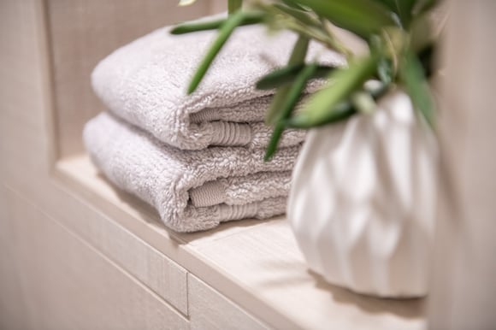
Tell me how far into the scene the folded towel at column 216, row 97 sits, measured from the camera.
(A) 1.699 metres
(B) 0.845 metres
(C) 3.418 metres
B

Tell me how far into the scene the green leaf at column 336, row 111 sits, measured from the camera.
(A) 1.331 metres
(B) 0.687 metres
B

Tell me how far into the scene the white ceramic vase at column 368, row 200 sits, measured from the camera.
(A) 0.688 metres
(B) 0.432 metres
A

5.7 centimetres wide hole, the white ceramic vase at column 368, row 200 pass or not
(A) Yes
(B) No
B

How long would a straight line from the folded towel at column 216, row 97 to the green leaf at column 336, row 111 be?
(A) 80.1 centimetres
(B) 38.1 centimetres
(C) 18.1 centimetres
C

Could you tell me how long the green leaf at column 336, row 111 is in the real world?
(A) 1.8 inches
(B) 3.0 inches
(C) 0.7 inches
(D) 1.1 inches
B

